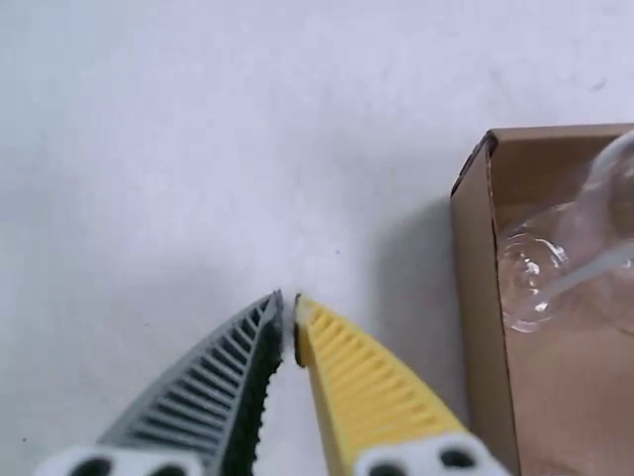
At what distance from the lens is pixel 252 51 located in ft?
0.698

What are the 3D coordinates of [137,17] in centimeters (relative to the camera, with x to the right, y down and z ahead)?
(-8.2, -10.4, 21.7)

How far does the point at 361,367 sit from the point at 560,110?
0.545ft

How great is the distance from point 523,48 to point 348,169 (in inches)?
4.00

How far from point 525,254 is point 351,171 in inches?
3.07

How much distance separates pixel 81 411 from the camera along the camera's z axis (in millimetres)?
177

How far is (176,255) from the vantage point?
19.1 centimetres

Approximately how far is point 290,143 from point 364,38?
6.3 cm

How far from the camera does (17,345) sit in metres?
0.184

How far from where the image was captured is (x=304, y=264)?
7.42 inches

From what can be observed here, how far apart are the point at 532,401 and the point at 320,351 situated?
10.3cm

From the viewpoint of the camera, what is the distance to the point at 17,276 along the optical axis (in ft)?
0.625

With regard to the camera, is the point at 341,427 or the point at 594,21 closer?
the point at 341,427

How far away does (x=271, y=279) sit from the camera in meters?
0.186

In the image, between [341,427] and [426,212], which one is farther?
[426,212]

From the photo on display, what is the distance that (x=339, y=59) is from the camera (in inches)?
8.32

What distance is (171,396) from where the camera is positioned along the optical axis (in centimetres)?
9.3

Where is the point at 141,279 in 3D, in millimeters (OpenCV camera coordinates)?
(-70, 19, 189)

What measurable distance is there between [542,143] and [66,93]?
7.85 inches

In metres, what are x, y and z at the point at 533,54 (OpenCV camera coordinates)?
(0.105, -0.083, 0.210)

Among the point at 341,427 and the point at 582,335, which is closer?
the point at 341,427
